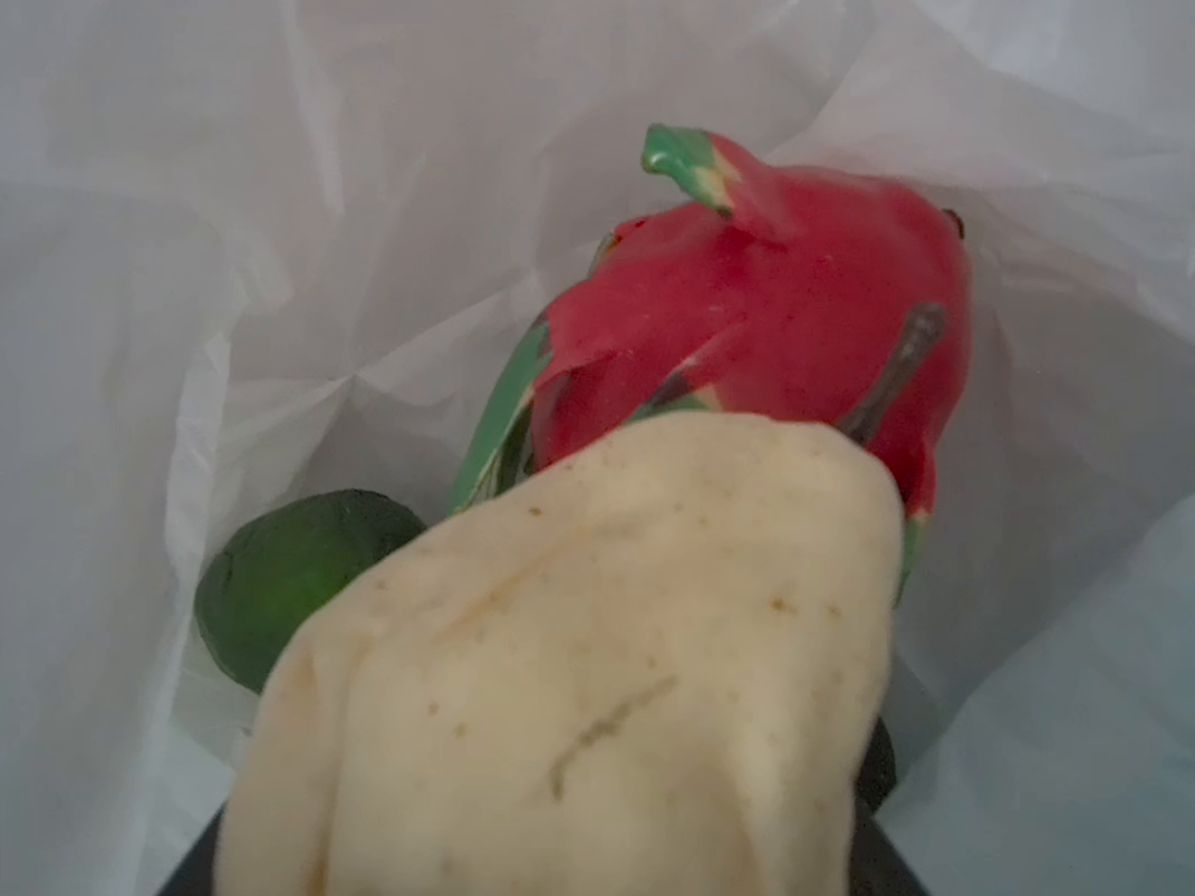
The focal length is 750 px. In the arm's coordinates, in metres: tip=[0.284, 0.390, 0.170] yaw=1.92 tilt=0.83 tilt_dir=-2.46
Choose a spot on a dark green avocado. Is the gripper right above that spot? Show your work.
Dark green avocado: pixel (286, 581)
Spot straight below the gripper: (548, 773)
Offset right in the picture ≈ -0.127 m
Offset up in the picture ≈ 0.024 m
Picture right, in the arm's axes = (cos(yaw), sin(yaw)) = (cos(1.92), sin(1.92)) = (-0.342, 0.940)
Picture up, in the arm's axes = (-sin(yaw), cos(yaw)) = (-0.940, -0.342)
Move = offset right · picture right + offset up · picture up = -0.127 · (-0.342, 0.940) + 0.024 · (-0.940, -0.342) = (0.021, -0.128) m
New position = tip + move = (0.284, 0.390) + (0.021, -0.128) = (0.305, 0.262) m
Length of the move = √(0.021² + (-0.128)²) = 0.130 m
Lined up (within 0.02 m)? 0.130 ≥ 0.02, so no
